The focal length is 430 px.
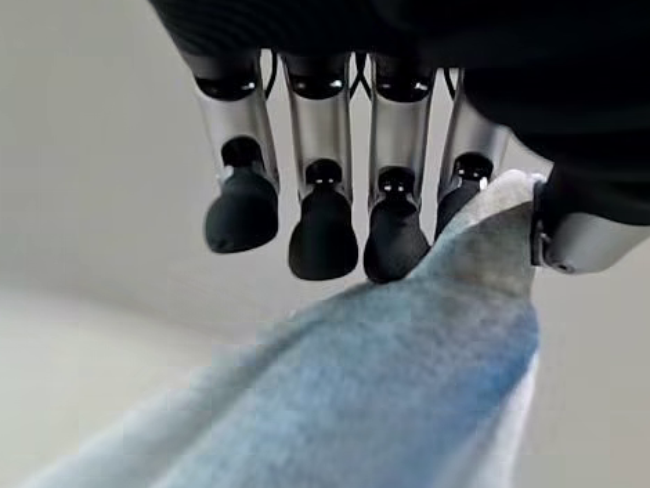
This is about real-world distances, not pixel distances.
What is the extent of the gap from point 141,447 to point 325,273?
103 mm

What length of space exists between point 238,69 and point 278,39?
0.04m

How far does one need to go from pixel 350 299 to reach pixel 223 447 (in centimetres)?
5.2

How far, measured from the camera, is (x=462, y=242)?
120 mm

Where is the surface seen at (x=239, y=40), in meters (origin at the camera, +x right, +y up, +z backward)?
(-0.014, 0.035, -0.075)

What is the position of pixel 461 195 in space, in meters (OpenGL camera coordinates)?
(0.042, 0.015, -0.130)

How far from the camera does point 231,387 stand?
0.14 m

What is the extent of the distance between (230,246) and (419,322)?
0.190ft

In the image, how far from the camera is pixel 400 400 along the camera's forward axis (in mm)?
113

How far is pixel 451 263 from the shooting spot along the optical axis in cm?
12.0

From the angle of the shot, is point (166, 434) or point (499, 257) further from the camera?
point (166, 434)

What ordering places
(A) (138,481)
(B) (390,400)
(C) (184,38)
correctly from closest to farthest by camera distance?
(C) (184,38), (B) (390,400), (A) (138,481)

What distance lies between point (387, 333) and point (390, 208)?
1.61 inches

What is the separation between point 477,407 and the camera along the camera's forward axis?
0.12 meters

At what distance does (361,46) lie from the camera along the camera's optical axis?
7.2cm

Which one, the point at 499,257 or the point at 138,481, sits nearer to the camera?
the point at 499,257

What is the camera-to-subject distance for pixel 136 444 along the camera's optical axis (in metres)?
0.17

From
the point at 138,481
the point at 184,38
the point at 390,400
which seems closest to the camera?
the point at 184,38

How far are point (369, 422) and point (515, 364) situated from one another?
0.04 m

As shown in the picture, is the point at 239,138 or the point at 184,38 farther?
the point at 239,138

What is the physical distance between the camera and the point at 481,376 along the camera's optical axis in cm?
11.4

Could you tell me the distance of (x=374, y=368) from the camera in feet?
0.38

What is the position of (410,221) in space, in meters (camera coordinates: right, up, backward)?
(0.027, 0.007, -0.133)
